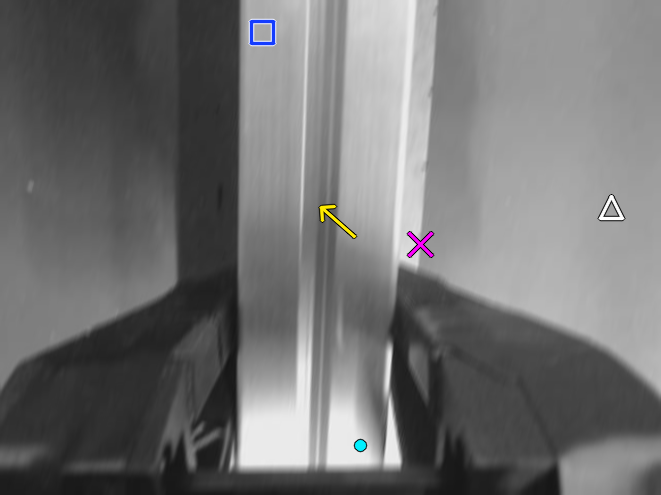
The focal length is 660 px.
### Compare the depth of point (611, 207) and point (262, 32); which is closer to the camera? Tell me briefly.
Point (262, 32), it seems.

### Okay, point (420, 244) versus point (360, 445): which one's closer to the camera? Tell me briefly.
Point (360, 445) sits closer.

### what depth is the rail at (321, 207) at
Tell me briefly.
Roughly 0.102 meters from the viewpoint.

